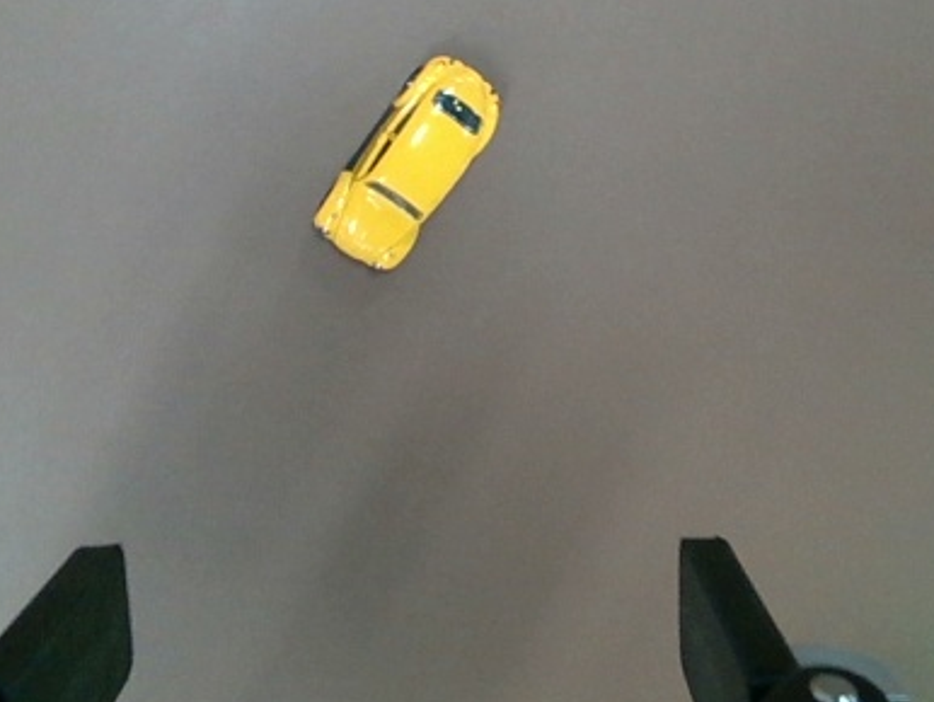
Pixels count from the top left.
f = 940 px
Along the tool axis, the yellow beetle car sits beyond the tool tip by 28.8 centimeters.
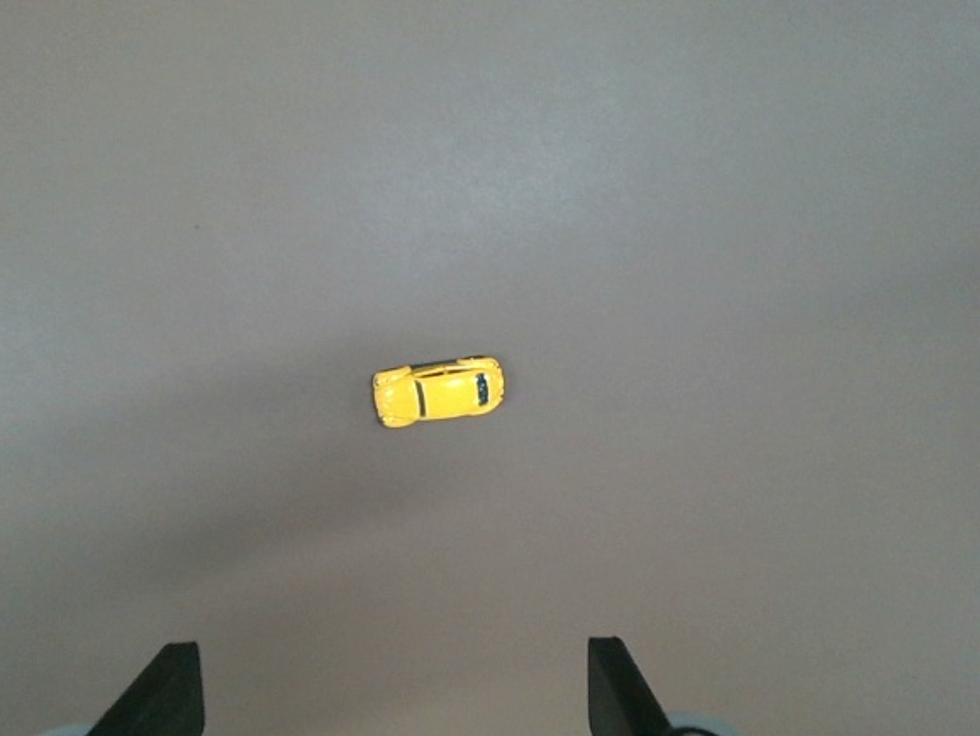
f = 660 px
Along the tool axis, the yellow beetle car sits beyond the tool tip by 37.6 centimeters.
